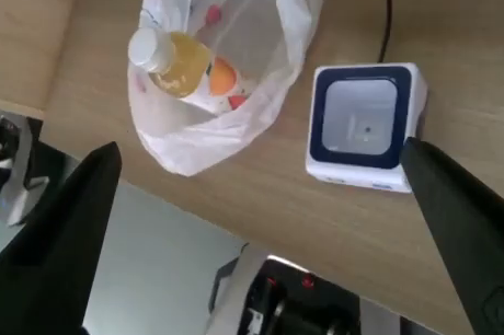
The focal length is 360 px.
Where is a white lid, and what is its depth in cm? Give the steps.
Position in the image: (150, 46)
Opposite edges: (128, 49), (173, 49)
Size in the image = 173 - 128 = 45 px
Real size ≈ 4.2 cm
Distance from the camera = focal length * real size / size in the image = 360 * 4.2 / 45 = 33.6 cm
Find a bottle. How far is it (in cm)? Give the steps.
Position in the image: (192, 73)
Opposite edges: (171, 94), (204, 45)
Size in the image = sqrt((204 - 171)^2 + (94 - 45)^2) = 59 px
Real size ≈ 6.0 cm
Distance from the camera = focal length * real size / size in the image = 360 * 6.0 / 59 = 36.6 cm
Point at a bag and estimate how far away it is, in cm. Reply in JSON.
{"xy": [250, 13], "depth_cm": 47.7}
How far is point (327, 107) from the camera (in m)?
0.34
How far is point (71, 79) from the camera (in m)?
0.70
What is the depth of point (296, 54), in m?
0.39
